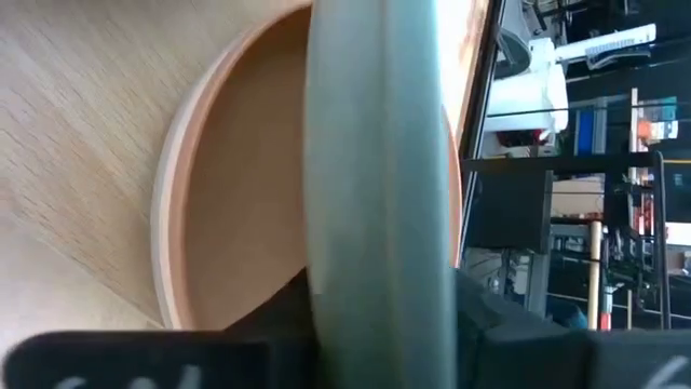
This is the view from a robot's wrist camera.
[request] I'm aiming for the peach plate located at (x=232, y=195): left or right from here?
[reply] Left, I think.
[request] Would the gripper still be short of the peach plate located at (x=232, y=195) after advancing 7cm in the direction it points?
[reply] no
